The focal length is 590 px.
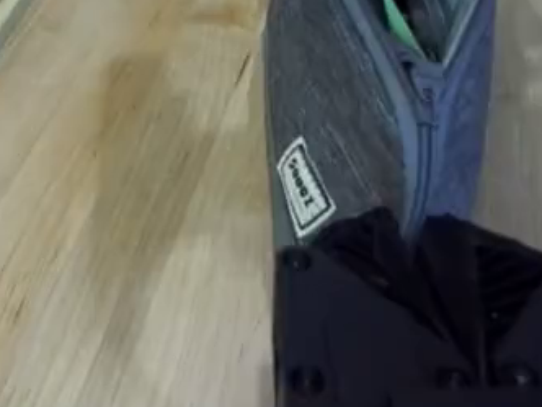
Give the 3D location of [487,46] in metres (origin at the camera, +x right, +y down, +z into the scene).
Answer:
(0.085, -0.062, 0.232)

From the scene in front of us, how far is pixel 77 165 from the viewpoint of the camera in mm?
300

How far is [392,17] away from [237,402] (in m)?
0.203

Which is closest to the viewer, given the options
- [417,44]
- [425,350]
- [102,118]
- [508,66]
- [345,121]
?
[425,350]

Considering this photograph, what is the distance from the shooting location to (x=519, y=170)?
0.976ft

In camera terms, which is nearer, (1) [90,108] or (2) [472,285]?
(2) [472,285]

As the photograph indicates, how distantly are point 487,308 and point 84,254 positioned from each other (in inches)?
7.76

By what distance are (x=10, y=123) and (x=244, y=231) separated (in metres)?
0.144

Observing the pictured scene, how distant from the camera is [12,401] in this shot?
23.5cm

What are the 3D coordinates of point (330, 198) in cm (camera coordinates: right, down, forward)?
(2.3, -0.2, 22.9)

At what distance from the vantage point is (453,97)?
214mm

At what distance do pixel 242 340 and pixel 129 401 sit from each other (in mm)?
50

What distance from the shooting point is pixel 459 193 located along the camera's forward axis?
0.223m

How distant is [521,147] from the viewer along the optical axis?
30.6 centimetres

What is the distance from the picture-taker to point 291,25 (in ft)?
0.855

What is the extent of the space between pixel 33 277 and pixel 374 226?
17.4 centimetres

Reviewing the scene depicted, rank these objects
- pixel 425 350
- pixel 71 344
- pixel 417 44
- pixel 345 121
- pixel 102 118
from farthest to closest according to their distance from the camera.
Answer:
1. pixel 102 118
2. pixel 417 44
3. pixel 71 344
4. pixel 345 121
5. pixel 425 350

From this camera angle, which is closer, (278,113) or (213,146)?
(278,113)

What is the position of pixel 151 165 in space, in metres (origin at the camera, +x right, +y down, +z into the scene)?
(-0.061, -0.019, 0.300)

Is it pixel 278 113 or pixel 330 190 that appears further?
pixel 278 113

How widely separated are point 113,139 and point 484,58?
18.5 cm

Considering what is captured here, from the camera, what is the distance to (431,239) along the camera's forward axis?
146 mm

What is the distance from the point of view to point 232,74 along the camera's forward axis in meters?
0.336
